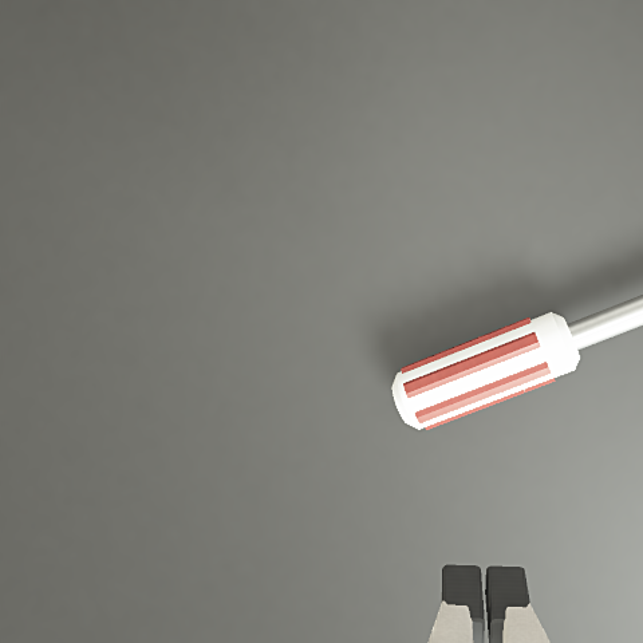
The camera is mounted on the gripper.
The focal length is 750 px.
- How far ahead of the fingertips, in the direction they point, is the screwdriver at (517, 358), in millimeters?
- It's 80 mm.
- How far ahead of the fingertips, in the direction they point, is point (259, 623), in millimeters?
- It's 99 mm.
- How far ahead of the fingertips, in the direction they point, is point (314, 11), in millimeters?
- It's 104 mm.
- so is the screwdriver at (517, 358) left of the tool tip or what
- no
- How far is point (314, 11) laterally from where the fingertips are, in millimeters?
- Best guess: 49 mm left.
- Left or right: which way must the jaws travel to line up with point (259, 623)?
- Confirmed: left.
